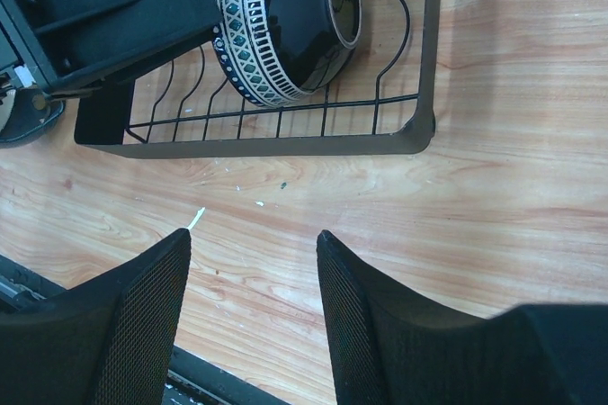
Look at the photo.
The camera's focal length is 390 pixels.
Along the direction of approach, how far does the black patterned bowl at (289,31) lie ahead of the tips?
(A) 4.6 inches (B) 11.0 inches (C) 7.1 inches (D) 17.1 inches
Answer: A
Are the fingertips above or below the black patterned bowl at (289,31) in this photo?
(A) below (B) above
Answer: A
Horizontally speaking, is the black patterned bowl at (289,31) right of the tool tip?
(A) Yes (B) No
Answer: A
